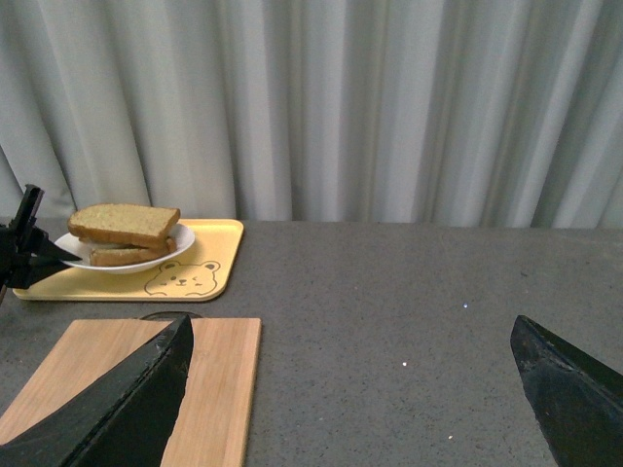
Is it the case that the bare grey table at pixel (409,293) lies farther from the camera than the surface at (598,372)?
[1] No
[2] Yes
[2]
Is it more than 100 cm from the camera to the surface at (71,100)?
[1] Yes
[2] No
[2]
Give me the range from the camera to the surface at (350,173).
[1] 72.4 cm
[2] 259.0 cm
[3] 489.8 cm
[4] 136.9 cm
[1]
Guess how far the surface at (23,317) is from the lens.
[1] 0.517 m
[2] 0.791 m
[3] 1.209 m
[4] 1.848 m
[1]
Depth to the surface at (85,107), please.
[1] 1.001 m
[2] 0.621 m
[2]
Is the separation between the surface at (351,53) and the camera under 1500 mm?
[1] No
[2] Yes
[2]
